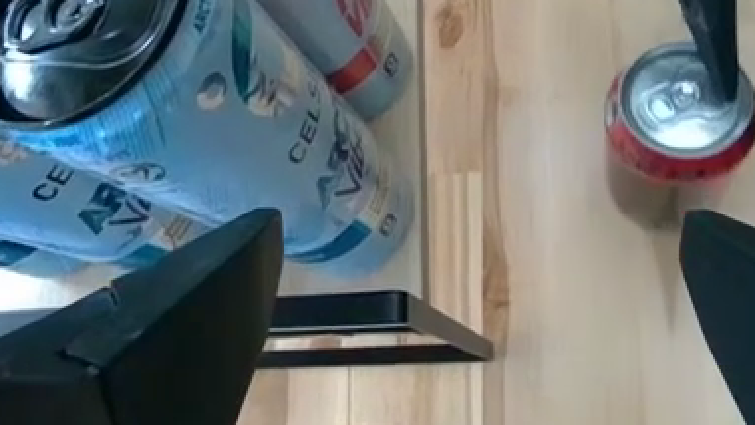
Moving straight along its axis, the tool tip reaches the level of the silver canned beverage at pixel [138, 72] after 0.7 inches.
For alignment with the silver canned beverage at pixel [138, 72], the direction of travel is left.
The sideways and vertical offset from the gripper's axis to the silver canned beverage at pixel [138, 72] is 2.5 inches left and 1.0 inches up.
